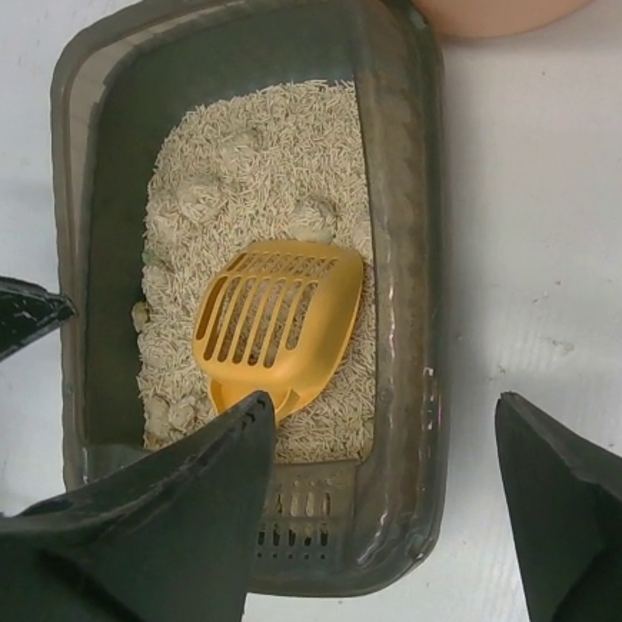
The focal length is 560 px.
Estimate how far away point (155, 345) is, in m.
0.400
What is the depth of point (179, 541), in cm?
8.3
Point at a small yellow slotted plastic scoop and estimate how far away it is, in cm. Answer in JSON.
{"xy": [279, 309], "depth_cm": 32.1}
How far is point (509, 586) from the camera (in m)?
0.332
